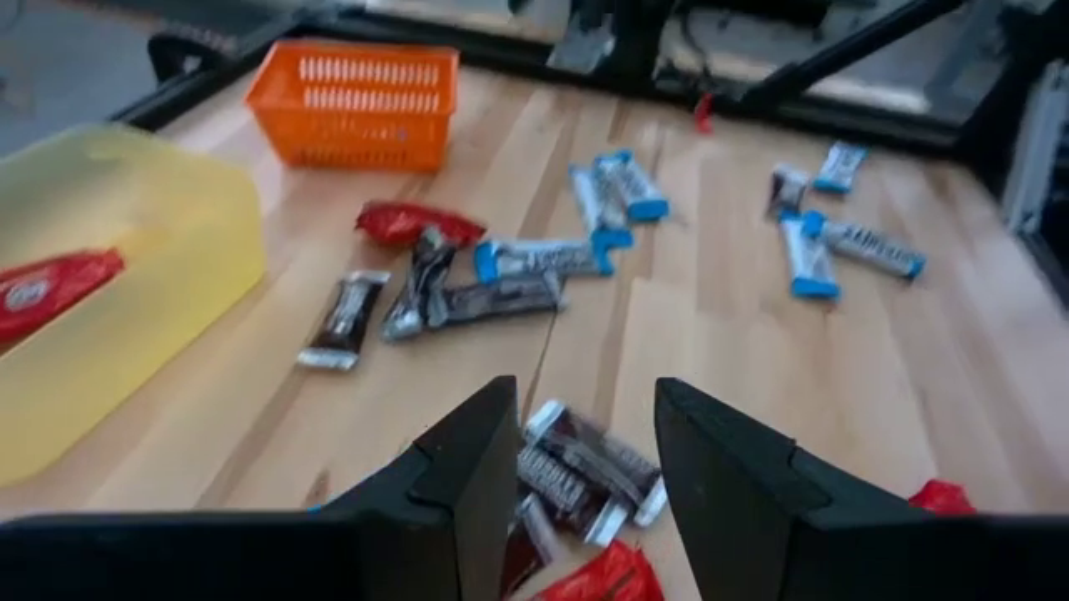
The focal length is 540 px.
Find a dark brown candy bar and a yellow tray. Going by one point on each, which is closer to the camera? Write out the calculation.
Dark brown candy bar: at (610, 464), depth ≈ 26.1 cm
Yellow tray: at (106, 189), depth ≈ 33.8 cm
Depths: 26.1 < 33.8
Answer: dark brown candy bar
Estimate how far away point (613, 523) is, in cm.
24.2
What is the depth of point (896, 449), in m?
0.296
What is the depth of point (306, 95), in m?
0.474
